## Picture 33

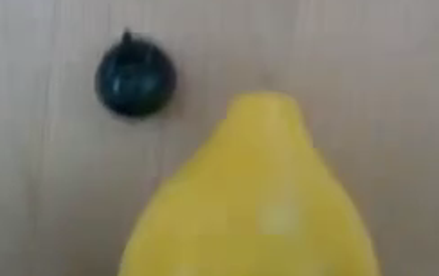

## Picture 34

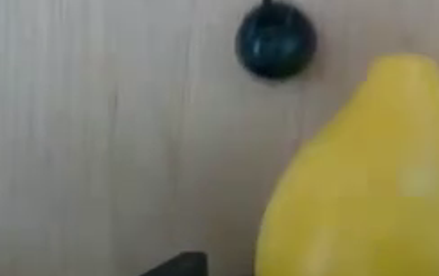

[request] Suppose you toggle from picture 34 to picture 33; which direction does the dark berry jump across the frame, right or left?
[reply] left
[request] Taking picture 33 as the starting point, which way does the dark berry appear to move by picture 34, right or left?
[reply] right
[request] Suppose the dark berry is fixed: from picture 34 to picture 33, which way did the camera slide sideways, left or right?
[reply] right
